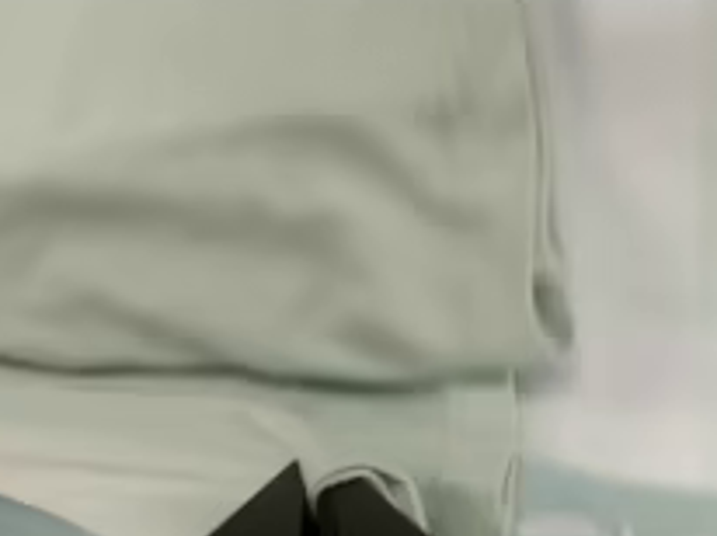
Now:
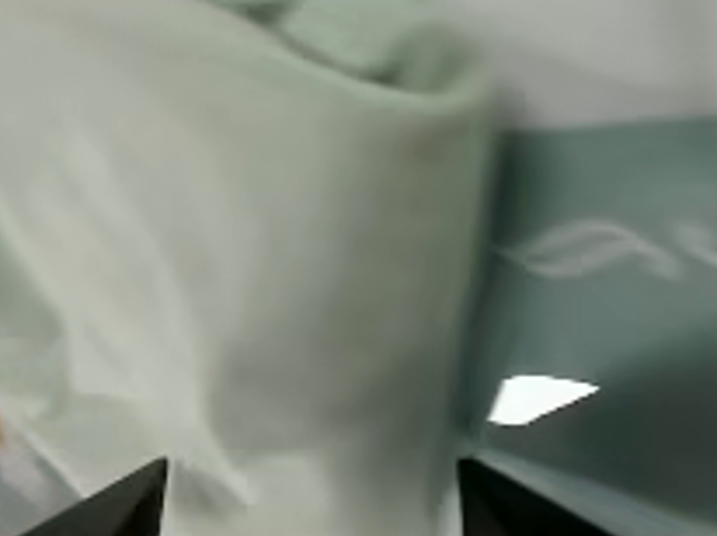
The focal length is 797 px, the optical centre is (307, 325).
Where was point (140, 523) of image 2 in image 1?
on the gripper
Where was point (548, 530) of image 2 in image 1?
on the gripper
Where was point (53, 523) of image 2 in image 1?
on the gripper
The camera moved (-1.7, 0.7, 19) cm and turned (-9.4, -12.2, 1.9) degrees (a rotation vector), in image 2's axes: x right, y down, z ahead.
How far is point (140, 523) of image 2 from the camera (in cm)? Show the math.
Match in image 1: it moves with the camera, so can't triangulate
Depth by eye: about 17.1 cm
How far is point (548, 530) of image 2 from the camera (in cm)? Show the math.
Match in image 1: it moves with the camera, so can't triangulate
Depth by eye: about 15.0 cm
